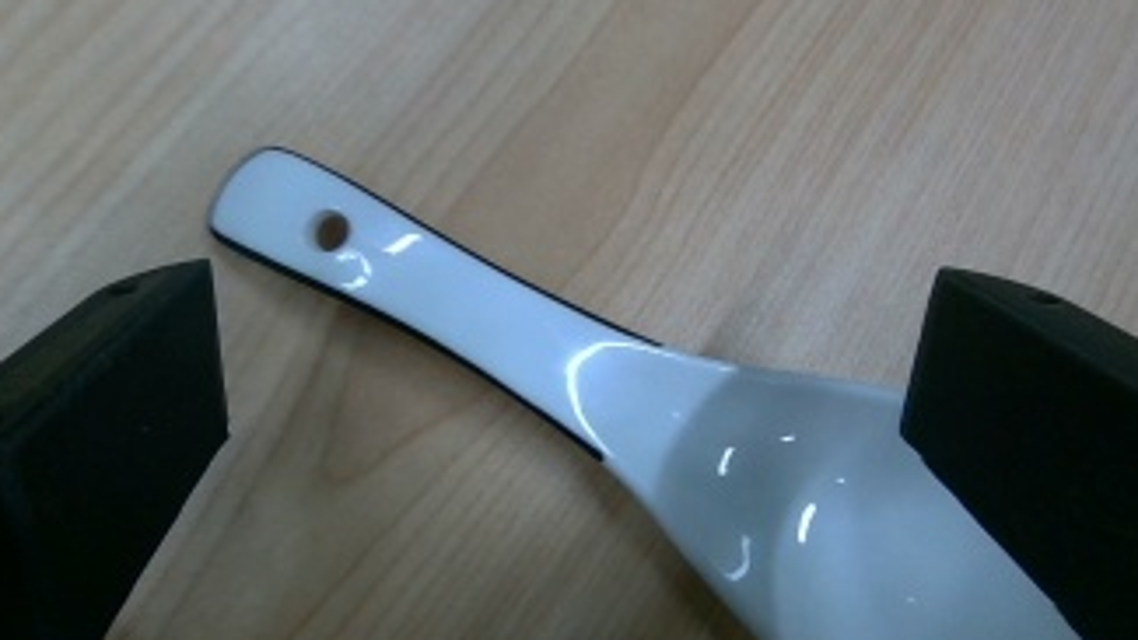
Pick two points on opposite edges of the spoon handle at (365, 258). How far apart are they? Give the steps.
Physical size ~ 6.1 cm
Opposite edges: (226, 183), (570, 370)
Apparent size = sqrt((570 - 226)**2 + (370 - 183)**2) = 392 px
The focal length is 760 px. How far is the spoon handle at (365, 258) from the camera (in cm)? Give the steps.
Distance = focal length * physical size / apparent size = 760 * 6.1 / 392 = 11.8 cm
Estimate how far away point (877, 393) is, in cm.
10.0
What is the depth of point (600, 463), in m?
0.116
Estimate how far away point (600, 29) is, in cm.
13.4
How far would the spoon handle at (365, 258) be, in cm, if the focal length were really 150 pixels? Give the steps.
Distance = focal length * physical size / apparent size = 150 * 6.1 / 392 = 2.3 cm
